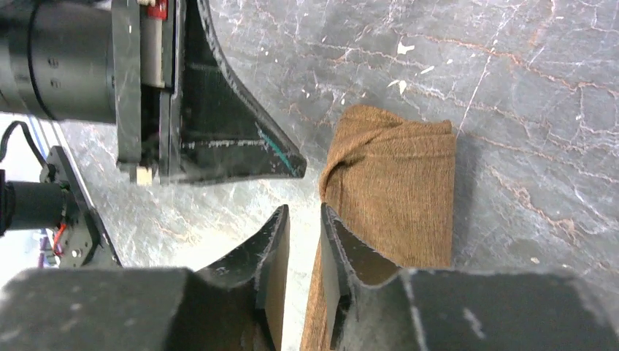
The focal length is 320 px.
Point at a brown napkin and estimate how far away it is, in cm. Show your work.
Position in the image: (387, 173)
Edge pixels: (320, 183), (452, 188)
Apparent span = √((452 - 320)² + (188 - 183)²) = 132 px
Actual span ≈ 7.7 cm
Depth = focal length · actual span / apparent span = 320 · 7.7 / 132 = 18.7 cm
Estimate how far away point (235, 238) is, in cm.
27.0
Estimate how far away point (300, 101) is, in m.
0.245
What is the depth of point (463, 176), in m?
0.180
